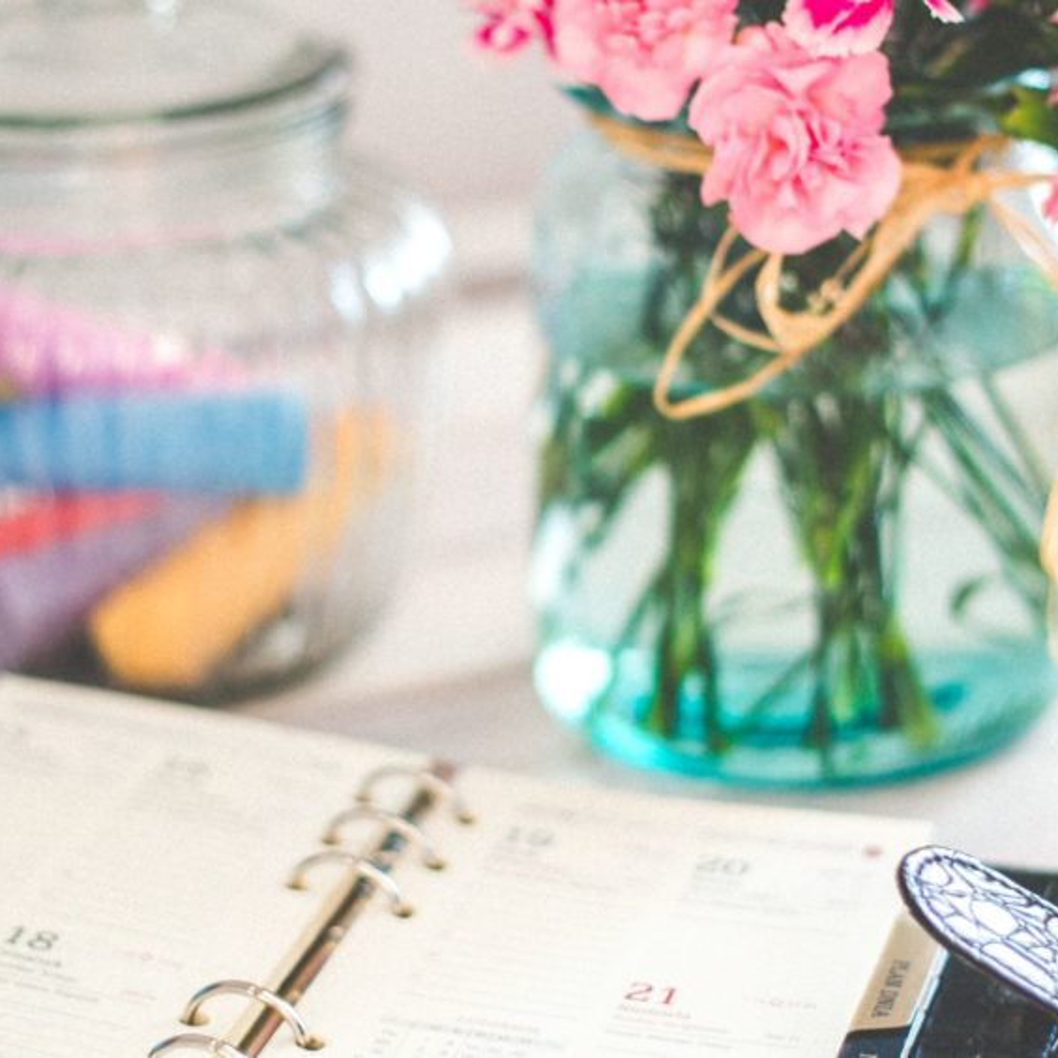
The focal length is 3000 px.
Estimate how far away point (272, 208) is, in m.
0.77
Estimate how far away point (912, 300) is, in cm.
67.2
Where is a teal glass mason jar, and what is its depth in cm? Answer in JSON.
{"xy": [794, 497], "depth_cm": 67.9}
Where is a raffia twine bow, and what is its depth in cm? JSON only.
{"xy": [892, 244], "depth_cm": 64.5}
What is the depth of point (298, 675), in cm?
78.6
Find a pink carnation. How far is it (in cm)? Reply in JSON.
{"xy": [796, 139], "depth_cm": 59.0}
